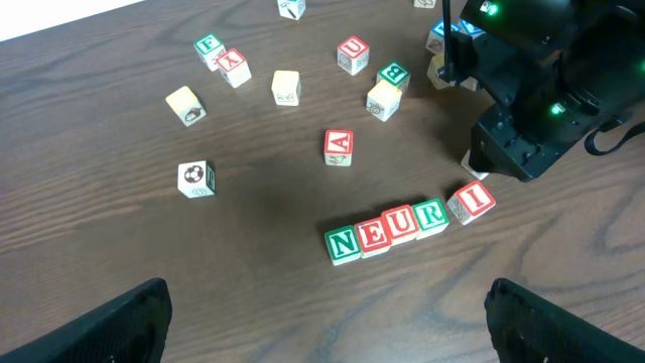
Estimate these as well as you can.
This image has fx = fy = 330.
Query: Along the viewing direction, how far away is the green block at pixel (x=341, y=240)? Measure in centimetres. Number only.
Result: 31.8
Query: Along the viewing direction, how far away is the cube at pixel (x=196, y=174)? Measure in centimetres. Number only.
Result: 35.0
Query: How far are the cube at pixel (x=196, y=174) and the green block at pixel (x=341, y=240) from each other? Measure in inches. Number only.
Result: 6.7
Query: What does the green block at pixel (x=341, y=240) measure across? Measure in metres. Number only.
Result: 0.028
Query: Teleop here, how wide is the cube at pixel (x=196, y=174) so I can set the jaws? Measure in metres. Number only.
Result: 0.037
